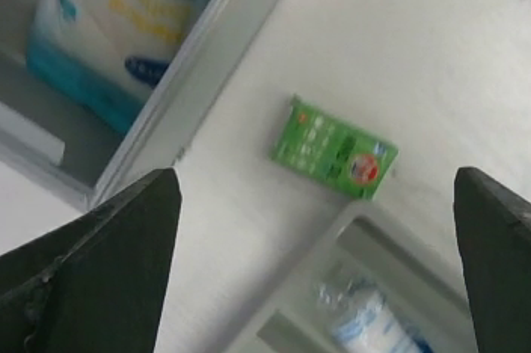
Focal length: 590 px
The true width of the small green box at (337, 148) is 3.3 centimetres.
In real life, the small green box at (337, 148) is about 5.6 centimetres long.
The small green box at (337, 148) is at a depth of 29.7 centimetres.
